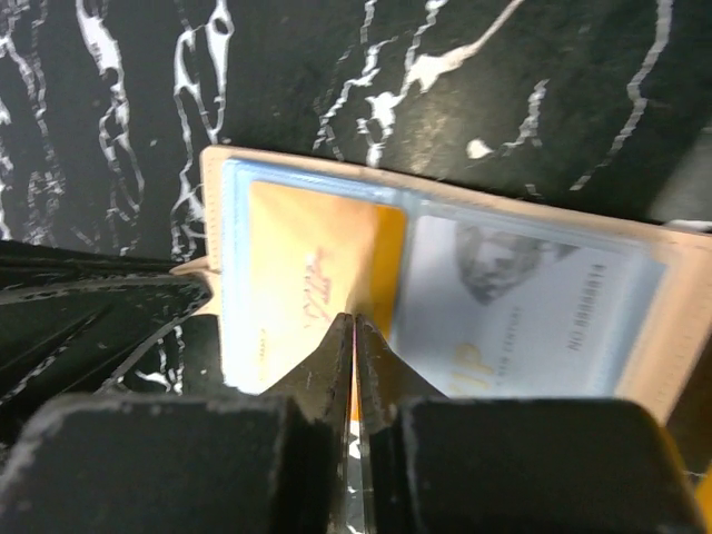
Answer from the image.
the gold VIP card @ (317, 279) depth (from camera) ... 15cm
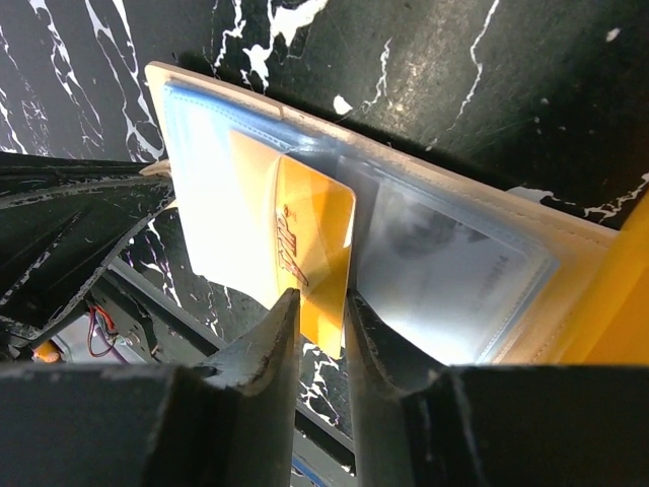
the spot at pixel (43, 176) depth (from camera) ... 14cm
